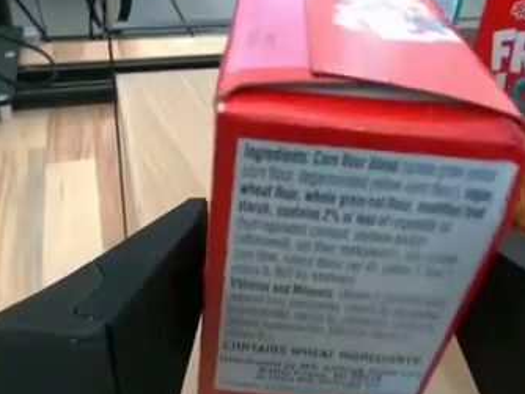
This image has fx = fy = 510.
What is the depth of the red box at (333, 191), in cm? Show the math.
Physical size: about 4.1 cm
Edge pixels: (213, 184), (511, 202)
Apparent size = sqrt((511 - 213)^2 + (202 - 184)^2) = 299 px
Distance = focal length * physical size / apparent size = 510 * 4.1 / 299 = 7.0 cm
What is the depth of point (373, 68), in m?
0.072
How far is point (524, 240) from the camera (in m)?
0.082
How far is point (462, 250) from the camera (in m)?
0.074
